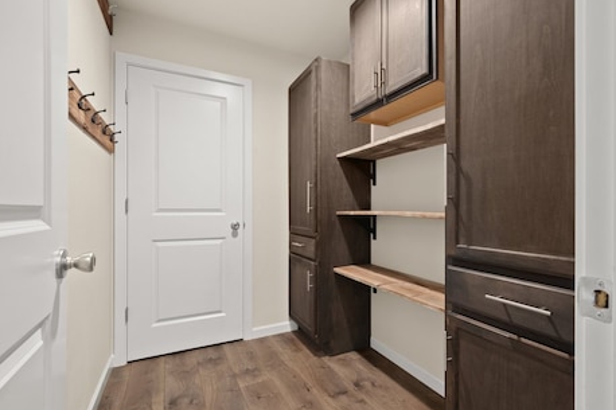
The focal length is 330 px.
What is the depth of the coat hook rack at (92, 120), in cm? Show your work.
Opposite edges: (68, 77), (112, 153)
True size ≈ 43.5 cm
Size in pixels = √((112 - 68)² + (153 - 77)²) = 88 px
Distance from the camera = focal length · true size / size in pixels = 330 · 43.5 / 88 = 163.1 cm
